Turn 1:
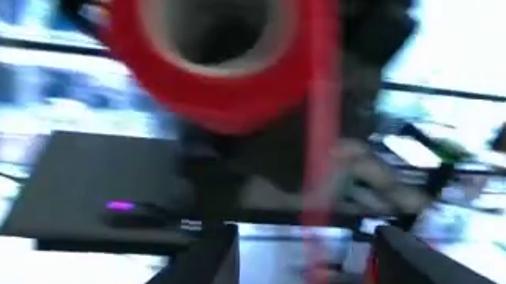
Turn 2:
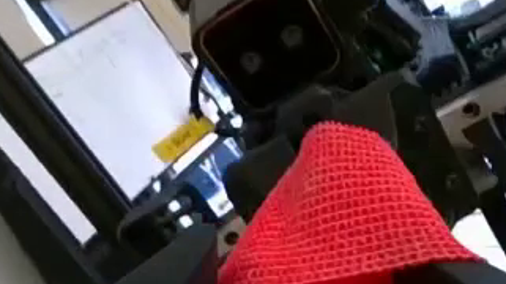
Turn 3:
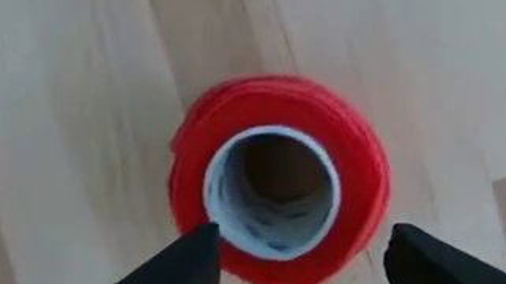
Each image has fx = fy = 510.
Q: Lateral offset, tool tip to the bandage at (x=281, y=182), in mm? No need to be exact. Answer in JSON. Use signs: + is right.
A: {"right_mm": -4}
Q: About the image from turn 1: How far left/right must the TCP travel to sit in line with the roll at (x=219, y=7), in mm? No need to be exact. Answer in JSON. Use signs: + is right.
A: {"right_mm": -22}
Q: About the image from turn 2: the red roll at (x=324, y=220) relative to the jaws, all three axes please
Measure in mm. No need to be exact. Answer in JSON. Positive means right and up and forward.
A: {"right_mm": 2, "up_mm": 9, "forward_mm": -5}
